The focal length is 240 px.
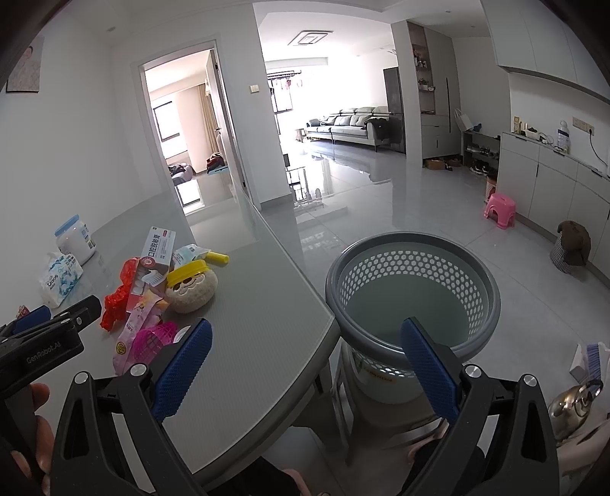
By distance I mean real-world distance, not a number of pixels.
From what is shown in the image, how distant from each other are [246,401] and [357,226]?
6.045 feet

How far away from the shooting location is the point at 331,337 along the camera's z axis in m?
0.243

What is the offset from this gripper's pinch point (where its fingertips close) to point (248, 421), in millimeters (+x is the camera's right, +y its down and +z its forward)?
(-53, 107, 40)

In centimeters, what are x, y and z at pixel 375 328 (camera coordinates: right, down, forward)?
(13.8, 13.5, 44.0)

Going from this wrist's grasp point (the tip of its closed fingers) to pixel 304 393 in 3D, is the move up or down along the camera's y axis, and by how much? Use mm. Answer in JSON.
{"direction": "down", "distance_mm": 94}

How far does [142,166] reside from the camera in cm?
171.3

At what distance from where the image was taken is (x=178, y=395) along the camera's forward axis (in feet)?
0.228

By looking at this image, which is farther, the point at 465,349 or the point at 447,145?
the point at 447,145

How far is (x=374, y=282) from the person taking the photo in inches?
17.35

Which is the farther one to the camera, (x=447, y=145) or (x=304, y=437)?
(x=447, y=145)

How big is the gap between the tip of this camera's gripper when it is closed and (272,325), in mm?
142

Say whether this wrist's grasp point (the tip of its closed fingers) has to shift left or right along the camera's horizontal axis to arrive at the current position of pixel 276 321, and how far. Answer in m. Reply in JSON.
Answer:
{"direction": "left", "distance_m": 0.036}

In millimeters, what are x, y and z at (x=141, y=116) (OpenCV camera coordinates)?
(-1555, -1352, 1477)

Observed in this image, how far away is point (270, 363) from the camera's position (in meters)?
0.219

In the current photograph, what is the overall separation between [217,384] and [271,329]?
88 millimetres

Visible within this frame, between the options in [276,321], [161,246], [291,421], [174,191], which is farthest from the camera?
[174,191]

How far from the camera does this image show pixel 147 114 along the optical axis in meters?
1.507

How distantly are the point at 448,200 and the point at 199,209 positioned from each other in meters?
2.373

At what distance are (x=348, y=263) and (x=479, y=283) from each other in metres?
0.226

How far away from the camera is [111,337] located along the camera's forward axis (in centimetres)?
26.5

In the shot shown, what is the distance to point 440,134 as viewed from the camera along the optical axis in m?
2.871

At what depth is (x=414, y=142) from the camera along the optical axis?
9.685 ft

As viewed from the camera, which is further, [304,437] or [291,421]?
[304,437]

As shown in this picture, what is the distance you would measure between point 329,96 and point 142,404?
709.1cm

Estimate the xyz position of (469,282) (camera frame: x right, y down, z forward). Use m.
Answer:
(0.277, 0.038, 0.327)

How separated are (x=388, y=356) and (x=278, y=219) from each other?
2117 mm

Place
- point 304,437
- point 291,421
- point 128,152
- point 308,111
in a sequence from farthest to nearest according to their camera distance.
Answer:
point 308,111 → point 128,152 → point 304,437 → point 291,421
